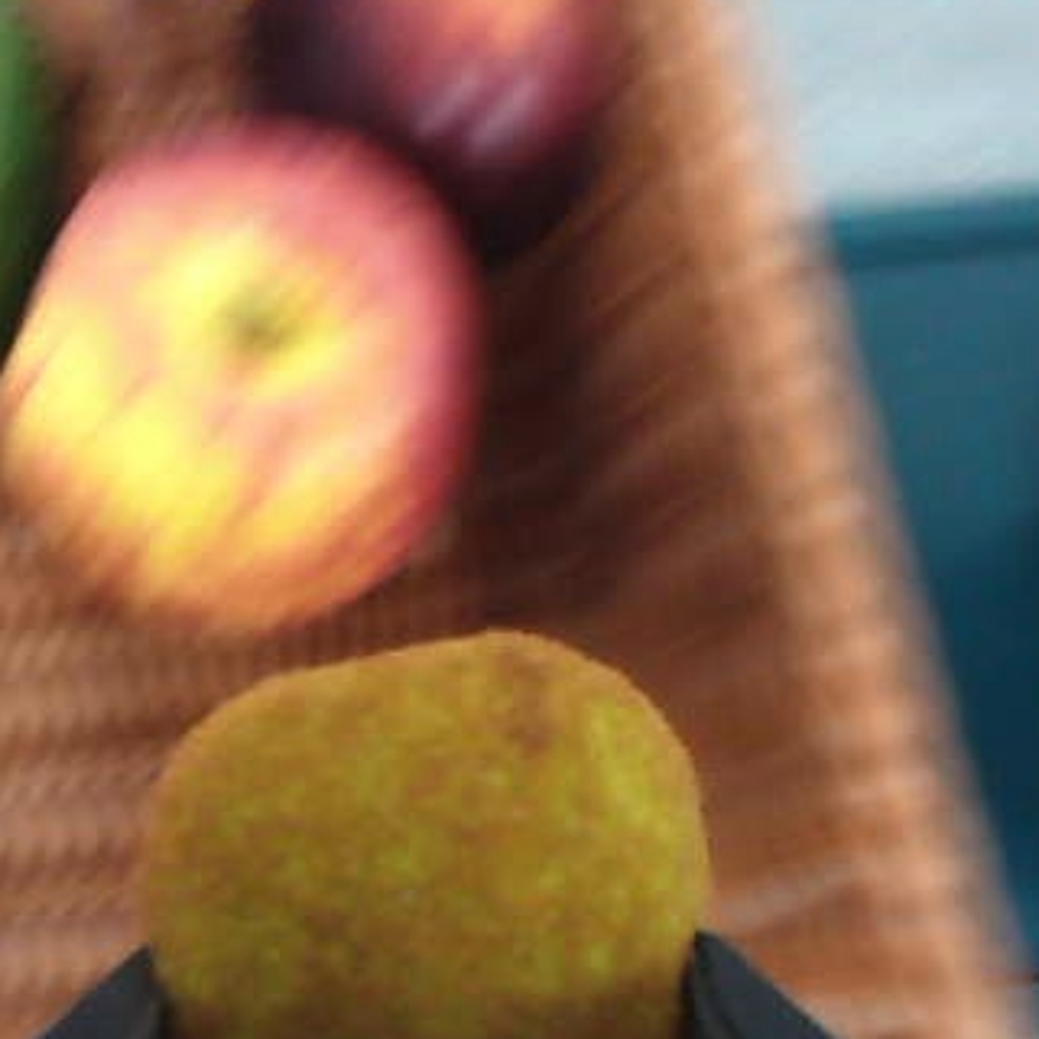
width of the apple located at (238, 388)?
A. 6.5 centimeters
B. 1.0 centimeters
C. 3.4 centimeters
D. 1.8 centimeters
A

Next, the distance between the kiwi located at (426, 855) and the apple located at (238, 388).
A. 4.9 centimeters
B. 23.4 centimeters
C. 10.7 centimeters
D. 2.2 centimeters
C

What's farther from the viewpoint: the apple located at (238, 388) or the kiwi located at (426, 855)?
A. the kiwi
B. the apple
B

